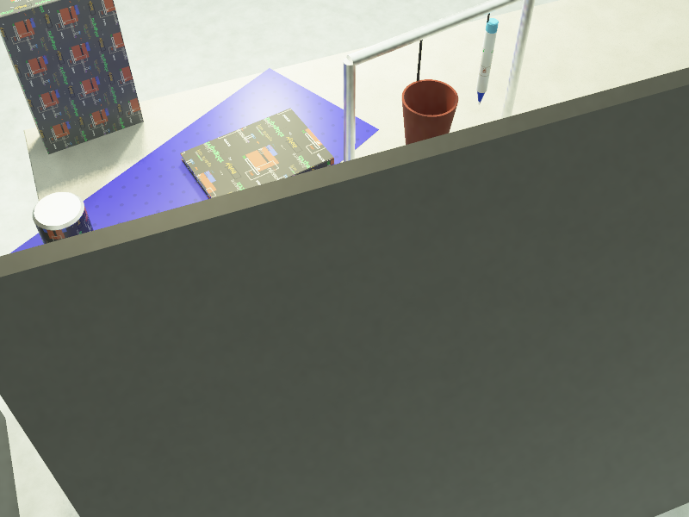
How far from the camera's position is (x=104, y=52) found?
134.1 cm

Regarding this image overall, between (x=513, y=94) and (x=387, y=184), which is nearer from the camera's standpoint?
(x=387, y=184)

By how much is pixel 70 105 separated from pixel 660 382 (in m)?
1.044

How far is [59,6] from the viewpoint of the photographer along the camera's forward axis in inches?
49.12

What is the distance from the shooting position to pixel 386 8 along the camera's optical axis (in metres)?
3.182

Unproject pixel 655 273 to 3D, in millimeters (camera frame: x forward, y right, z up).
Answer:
(987, 370, -18)

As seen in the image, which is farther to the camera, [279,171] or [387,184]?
[279,171]

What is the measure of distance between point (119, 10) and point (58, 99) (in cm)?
197.8

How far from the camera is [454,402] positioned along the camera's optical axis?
1.049 m

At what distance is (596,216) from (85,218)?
2.408 ft

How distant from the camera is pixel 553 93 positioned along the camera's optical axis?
5.007 ft

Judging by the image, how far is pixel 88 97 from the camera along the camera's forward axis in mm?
1386

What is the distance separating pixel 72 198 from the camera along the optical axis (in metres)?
1.212

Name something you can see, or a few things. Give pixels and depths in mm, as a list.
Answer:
- cup (428, 103): 1149 mm
- marker (487, 58): 1157 mm

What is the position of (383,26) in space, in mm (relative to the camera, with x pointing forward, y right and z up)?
(3110, 147, 870)

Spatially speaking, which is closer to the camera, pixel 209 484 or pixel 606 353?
pixel 209 484

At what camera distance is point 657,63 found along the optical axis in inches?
62.22

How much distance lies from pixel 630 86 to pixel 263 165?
0.763 m
